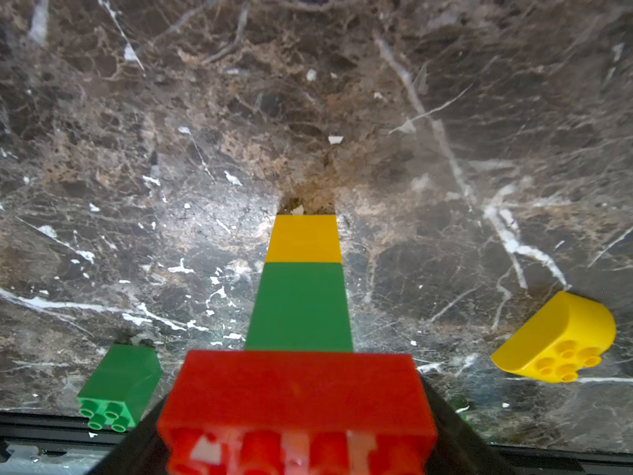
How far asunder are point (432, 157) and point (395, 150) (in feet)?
0.06

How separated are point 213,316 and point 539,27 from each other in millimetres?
211

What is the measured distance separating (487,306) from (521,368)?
4.3 centimetres

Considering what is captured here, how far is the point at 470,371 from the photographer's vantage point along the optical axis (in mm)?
209

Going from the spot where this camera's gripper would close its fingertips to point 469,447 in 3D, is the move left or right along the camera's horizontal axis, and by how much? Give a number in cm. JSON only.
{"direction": "right", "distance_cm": 4.0}

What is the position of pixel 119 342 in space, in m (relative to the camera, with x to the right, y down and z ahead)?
(-0.150, 0.075, 0.194)

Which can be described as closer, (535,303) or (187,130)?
(187,130)

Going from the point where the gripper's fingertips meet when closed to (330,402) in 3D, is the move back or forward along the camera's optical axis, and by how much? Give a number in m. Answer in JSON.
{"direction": "back", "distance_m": 0.032}

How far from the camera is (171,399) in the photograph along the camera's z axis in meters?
0.06

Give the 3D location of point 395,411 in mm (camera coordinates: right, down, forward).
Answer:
(18, 38, 63)

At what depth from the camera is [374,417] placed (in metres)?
0.06

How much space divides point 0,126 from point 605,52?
0.26 m

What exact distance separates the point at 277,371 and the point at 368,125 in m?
0.10

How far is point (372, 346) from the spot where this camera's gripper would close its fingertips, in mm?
111

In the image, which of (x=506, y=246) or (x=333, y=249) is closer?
(x=333, y=249)

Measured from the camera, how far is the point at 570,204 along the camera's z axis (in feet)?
0.45

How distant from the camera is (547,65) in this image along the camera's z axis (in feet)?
0.35

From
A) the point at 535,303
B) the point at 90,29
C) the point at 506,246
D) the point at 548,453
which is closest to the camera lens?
the point at 90,29

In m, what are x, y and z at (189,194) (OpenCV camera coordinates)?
(-0.066, -0.021, 0.134)

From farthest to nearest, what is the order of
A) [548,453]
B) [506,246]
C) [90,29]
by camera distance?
[548,453] > [506,246] > [90,29]

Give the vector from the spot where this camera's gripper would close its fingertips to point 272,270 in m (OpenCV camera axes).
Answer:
(-0.013, -0.038, 0.008)

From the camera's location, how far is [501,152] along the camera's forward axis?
12.5 centimetres

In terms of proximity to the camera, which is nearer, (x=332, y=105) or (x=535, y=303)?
(x=332, y=105)

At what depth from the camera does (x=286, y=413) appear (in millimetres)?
61

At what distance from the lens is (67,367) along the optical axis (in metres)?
0.21

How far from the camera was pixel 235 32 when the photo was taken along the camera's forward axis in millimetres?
101

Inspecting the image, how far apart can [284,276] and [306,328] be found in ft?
0.08
